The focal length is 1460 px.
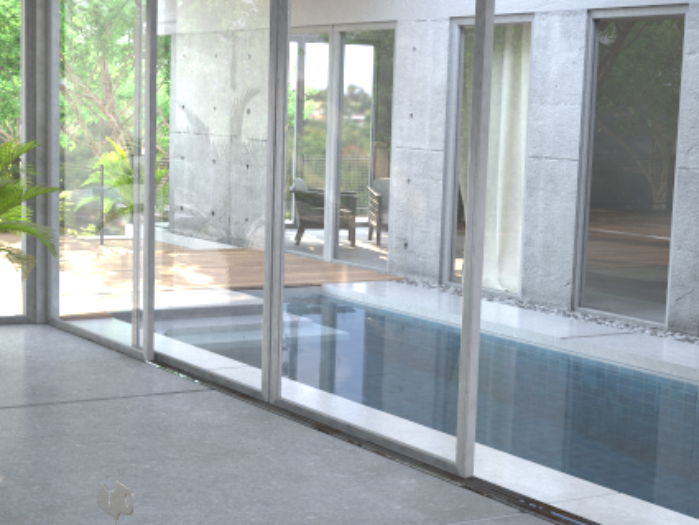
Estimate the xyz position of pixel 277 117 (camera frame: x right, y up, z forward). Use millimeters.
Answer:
(-403, 799, 8099)

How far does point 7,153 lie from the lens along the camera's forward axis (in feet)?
33.7

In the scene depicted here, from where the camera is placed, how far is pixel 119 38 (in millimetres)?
9652

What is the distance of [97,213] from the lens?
33.0 feet

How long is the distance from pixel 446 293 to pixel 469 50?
1121 millimetres

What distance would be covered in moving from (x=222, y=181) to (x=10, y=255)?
171cm

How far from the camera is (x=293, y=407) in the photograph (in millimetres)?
8056

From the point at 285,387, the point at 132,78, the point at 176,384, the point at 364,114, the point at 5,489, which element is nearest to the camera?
the point at 5,489

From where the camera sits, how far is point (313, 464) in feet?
22.7

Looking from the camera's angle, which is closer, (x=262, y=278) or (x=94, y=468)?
(x=94, y=468)

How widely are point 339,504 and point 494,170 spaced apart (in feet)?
24.1

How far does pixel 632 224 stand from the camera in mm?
11792

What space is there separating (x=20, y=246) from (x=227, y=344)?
112 inches

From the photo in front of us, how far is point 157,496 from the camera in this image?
20.6 feet

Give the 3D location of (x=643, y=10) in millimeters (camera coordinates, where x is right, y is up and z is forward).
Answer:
(2276, 1947, 11564)

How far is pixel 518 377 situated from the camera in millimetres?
9687

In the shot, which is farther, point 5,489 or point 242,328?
point 242,328

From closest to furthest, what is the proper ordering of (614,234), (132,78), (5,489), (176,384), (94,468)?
(5,489)
(94,468)
(176,384)
(132,78)
(614,234)

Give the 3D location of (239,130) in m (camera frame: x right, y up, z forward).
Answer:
(-0.64, 0.76, 8.49)

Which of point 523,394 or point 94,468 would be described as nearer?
point 94,468

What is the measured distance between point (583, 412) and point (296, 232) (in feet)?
6.82

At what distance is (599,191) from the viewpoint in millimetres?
12097

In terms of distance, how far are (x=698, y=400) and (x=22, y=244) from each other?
504 centimetres
